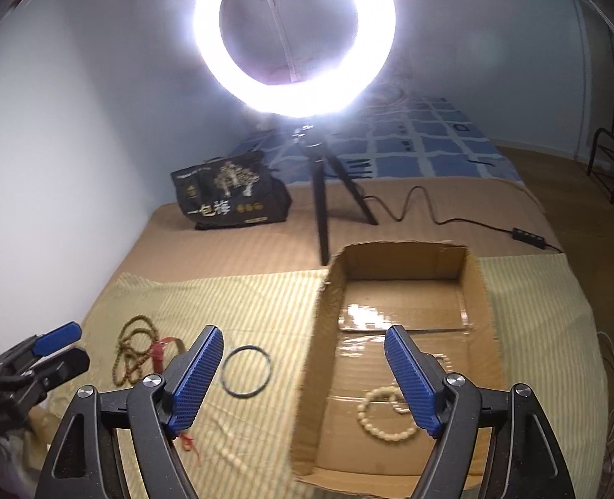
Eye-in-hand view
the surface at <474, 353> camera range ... 8.3 inches.
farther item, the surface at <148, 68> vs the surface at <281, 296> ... The surface at <148, 68>.
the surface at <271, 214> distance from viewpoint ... 18.9 inches.
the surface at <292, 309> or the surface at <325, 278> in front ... The surface at <325, 278>.
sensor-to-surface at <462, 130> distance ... 28.0 inches.
